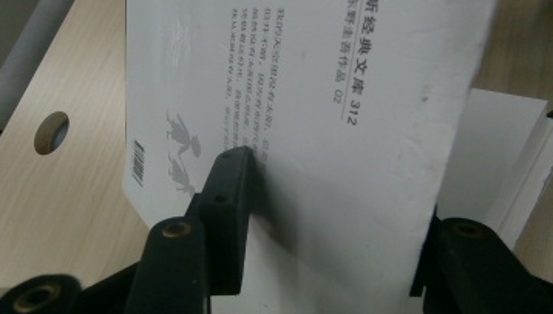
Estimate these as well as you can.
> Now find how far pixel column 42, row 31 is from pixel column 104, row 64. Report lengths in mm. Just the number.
1370
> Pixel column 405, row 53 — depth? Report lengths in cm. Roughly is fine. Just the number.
7
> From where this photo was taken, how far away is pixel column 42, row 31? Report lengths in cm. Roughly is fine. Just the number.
138
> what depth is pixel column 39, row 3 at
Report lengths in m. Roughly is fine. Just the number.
1.36
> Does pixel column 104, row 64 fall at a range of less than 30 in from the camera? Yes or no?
yes
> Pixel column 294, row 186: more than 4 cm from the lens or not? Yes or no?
yes
